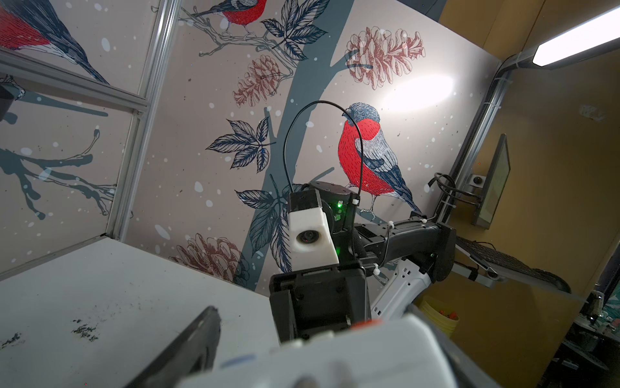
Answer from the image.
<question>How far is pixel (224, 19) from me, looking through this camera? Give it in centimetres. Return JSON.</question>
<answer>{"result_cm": 65.2}</answer>
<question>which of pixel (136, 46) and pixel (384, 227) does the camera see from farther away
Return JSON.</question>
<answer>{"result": "pixel (136, 46)"}</answer>
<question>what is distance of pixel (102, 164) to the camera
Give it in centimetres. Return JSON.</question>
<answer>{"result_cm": 63.3}</answer>
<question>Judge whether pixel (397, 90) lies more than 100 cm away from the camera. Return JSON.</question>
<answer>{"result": false}</answer>
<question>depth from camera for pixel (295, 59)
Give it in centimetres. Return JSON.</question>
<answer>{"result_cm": 65.7}</answer>
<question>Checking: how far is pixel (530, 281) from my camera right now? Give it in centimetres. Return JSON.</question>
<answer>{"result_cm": 58.2}</answer>
